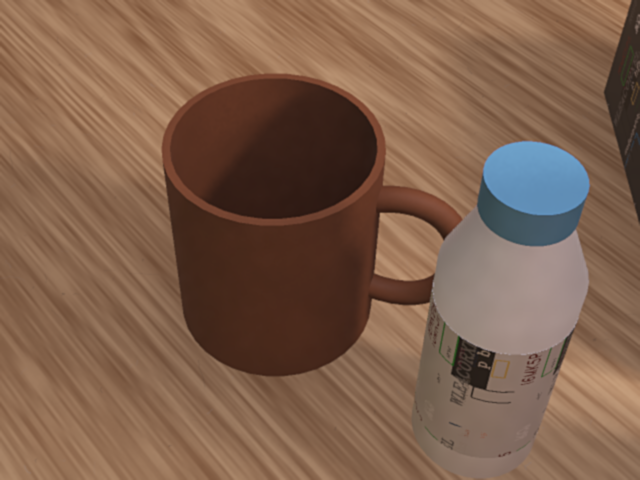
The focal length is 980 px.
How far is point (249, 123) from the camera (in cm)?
39.1
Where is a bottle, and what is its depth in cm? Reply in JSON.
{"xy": [502, 312], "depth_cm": 29.2}
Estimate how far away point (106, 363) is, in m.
0.393
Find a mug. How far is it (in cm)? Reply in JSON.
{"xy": [286, 266], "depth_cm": 34.1}
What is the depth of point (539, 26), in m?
0.551
